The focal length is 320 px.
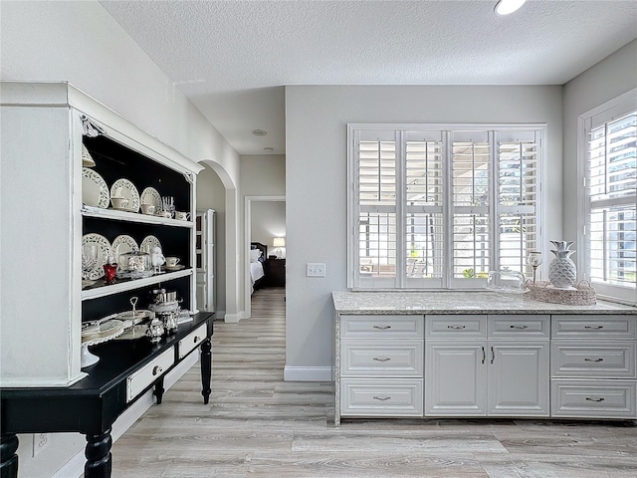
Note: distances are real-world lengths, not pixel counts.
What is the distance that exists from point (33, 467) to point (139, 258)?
113 centimetres

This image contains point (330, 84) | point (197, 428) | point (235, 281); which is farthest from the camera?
point (235, 281)

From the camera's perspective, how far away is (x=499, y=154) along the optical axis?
117 inches

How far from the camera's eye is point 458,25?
2.15 m

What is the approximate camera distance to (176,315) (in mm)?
2219

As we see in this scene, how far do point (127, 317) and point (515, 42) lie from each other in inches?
133

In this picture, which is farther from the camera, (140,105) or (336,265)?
(336,265)

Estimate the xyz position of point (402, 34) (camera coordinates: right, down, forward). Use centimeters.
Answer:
(60, -145, 224)

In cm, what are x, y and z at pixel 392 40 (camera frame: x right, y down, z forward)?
(54, -145, 231)

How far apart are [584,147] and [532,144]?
1.27 feet

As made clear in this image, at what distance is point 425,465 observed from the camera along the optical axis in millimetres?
1896

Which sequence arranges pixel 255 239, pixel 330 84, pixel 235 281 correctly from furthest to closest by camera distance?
pixel 255 239 → pixel 235 281 → pixel 330 84

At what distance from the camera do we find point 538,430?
225 cm

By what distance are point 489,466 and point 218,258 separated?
4560 millimetres

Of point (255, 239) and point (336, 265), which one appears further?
point (255, 239)

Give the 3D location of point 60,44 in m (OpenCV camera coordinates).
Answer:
(-1.36, -1.02, 1.66)

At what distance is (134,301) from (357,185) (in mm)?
2031

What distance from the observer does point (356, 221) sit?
2.98 metres

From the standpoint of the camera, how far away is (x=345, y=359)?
2307 mm

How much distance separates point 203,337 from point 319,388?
3.82ft

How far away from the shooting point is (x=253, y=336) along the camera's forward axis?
4453mm

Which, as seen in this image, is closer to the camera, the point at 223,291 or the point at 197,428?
the point at 197,428

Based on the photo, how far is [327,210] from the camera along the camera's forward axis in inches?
118
